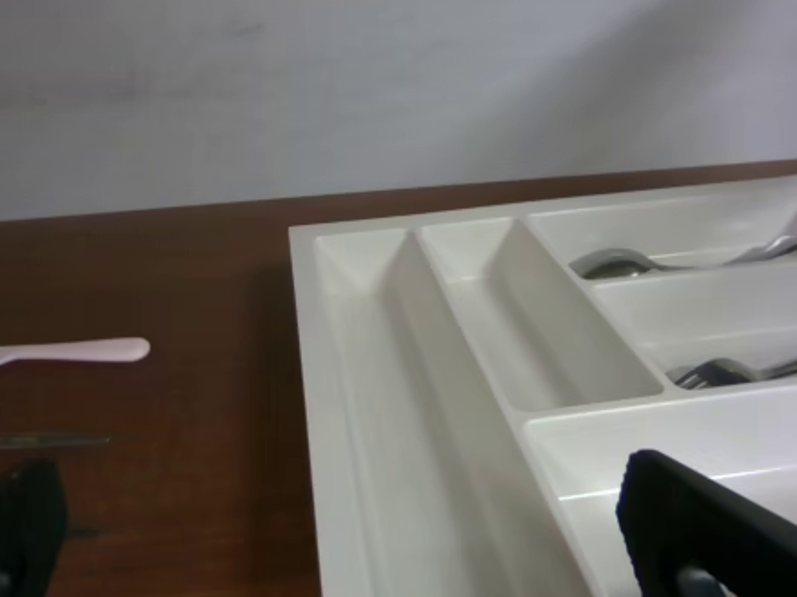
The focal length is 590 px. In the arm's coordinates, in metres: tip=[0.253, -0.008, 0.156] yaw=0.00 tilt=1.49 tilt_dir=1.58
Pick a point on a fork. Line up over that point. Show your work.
Fork: pixel (721, 372)
Going straight down, the gripper lands: below the picture
Offset right in the picture: about 0.212 m
Offset up in the picture: about 0.202 m
Picture right, in the arm's axes = (cos(yaw), sin(yaw)) = (cos(0.00), sin(0.00)) = (1.000, 0.000)
Picture up, in the arm's axes = (-sin(yaw), cos(yaw)) = (0.000, 1.000)
Move = offset right * picture right + offset up * picture up = 0.212 * (1.000, 0.000) + 0.202 * (0.000, 1.000) = (0.212, 0.202) m
Goal = tip + move = (0.253, -0.008) + (0.212, 0.202) = (0.465, 0.194) m
Length of the move = sqrt(0.212^2 + 0.202^2) = 0.293 m
Lined up before moving (within 0.02 m)? 0.293 >= 0.02, so no
